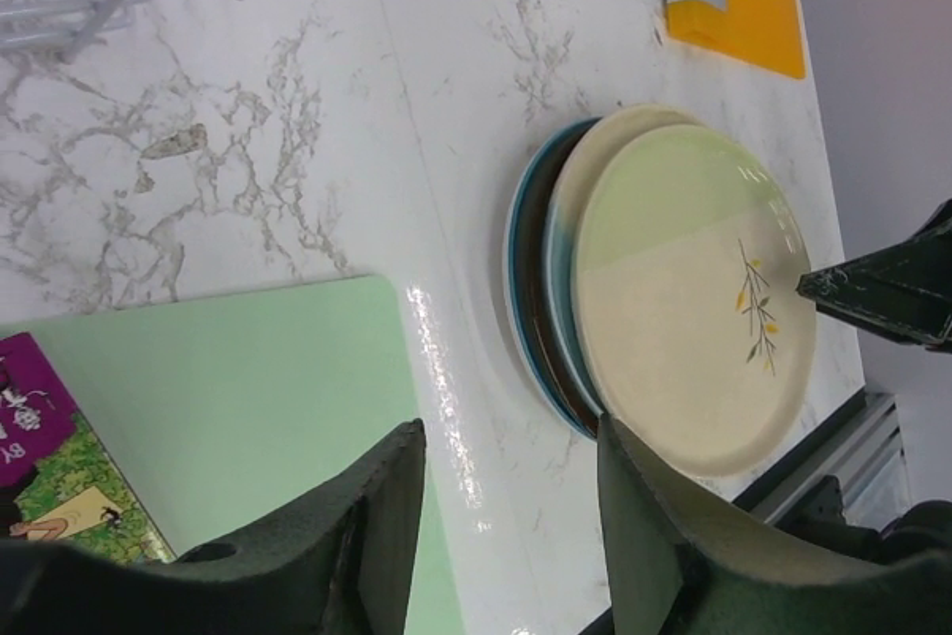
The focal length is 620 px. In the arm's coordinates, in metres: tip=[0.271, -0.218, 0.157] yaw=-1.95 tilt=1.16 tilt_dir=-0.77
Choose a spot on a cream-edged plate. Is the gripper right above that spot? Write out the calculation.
Cream-edged plate: pixel (694, 325)
Spot straight below the gripper: (287, 438)
Gap right in the image ~ 0.224 m
Gap up in the image ~ 0.065 m
Image right, in the arm's axes = (cos(yaw), sin(yaw)) = (cos(-1.95), sin(-1.95)) = (-0.370, -0.929)
Image up, in the arm's axes = (-sin(yaw), cos(yaw)) = (0.929, -0.370)
Move = gap right * image right + gap up * image up = 0.224 * (-0.370, -0.929) + 0.065 * (0.929, -0.370) = (-0.022, -0.232) m
Target = tip + move = (0.271, -0.218) + (-0.022, -0.232) = (0.249, -0.450) m
Length of the move = sqrt((-0.022)**2 + (-0.232)**2) = 0.233 m
Lined up (within 0.02 m)? 0.233 >= 0.02, so no
